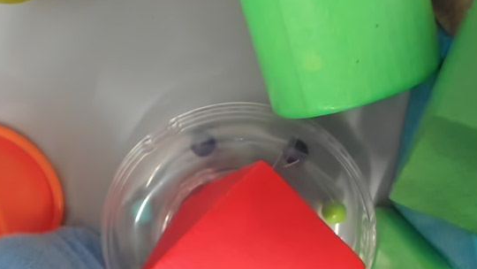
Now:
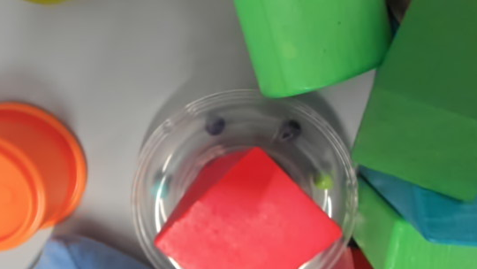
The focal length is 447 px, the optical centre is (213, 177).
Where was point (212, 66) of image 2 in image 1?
[203, 73]
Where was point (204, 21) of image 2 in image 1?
[194, 18]
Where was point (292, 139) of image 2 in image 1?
[299, 164]
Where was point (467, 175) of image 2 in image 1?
out of view
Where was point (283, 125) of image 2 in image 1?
[288, 146]
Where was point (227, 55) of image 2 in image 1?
[221, 59]
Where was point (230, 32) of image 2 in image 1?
[226, 32]
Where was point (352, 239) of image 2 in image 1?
out of view
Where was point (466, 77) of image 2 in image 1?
out of view
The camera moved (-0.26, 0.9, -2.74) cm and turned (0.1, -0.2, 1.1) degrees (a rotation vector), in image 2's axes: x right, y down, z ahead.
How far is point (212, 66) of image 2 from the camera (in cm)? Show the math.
Match in image 1: (203, 73)
Lens distortion: small
With the camera's turn undone = (203, 73) rotated by (-0.1, 0.2, -1.1) degrees = (203, 74)
Parallax in x = 203 - 212 = -9 px, too small to triangulate
Estimated depth ≈ 16.1 cm
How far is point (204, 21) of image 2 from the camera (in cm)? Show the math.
Match in image 1: (194, 18)
Lens distortion: small
With the camera's turn undone = (194, 18) rotated by (-0.1, 0.2, -1.1) degrees = (193, 19)
Parallax in x = 193 - 204 = -11 px
Pixels from centre = 193 - 213 = -20 px
Depth = (focal length · move right - pixels from centre · move ahead) / parallax = (447 · (-0.26) - (-20) · (-2.74)) / (-11) = (-116.22 - 54.8) / (-11) = -171.02 / (-11) = 15.5 cm
